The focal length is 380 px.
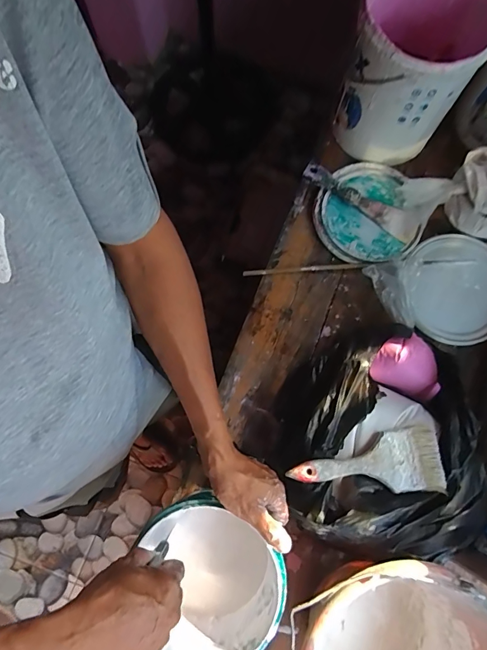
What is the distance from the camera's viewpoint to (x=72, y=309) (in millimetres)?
252

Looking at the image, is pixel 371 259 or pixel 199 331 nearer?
pixel 199 331

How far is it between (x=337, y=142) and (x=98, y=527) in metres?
1.270

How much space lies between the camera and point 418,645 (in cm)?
49.8

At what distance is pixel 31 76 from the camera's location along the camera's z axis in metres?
0.189

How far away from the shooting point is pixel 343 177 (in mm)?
667

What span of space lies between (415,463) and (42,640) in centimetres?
41.8

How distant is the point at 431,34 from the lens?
563mm

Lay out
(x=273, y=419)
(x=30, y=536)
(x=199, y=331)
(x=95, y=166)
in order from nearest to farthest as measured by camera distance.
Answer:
(x=95, y=166)
(x=199, y=331)
(x=273, y=419)
(x=30, y=536)

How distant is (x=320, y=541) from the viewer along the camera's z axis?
542 mm

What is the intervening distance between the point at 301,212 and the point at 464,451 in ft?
1.435

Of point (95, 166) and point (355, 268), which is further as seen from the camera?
point (355, 268)

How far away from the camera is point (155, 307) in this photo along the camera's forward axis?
0.352 meters

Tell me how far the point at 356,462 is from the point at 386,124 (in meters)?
0.504

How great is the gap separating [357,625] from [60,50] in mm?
682

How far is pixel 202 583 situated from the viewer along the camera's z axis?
46.5cm

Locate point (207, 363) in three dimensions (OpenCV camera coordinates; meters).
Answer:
(-0.036, 0.038, 0.375)

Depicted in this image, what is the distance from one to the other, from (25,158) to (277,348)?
0.456 meters

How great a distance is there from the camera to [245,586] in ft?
1.505

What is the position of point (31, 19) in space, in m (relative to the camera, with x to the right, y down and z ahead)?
(-0.095, -0.135, 0.182)

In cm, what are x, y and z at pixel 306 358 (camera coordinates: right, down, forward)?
(10.1, 5.5, 60.7)

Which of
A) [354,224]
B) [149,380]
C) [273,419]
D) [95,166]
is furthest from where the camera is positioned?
[354,224]

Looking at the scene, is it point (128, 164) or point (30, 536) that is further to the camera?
point (30, 536)
